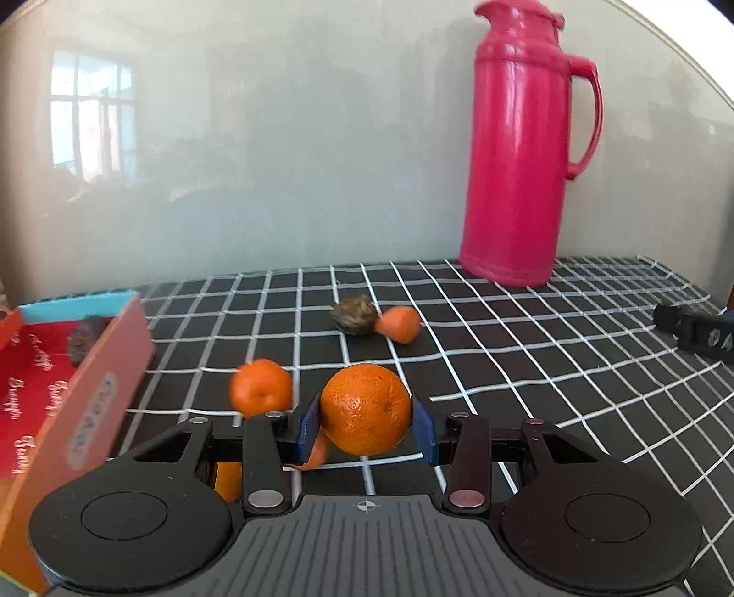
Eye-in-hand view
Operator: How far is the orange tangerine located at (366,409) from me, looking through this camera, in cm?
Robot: The depth is 12.1 centimetres.
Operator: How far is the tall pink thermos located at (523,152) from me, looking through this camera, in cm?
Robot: The depth is 33.5 centimetres.
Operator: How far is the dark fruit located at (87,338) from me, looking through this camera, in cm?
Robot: The depth is 21.9 centimetres.
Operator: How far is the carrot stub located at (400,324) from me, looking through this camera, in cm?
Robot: The depth is 27.9 centimetres.
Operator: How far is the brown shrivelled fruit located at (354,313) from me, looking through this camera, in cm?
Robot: The depth is 29.3 centimetres.
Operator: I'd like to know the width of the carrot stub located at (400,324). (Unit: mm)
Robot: Something like 36 millimetres.
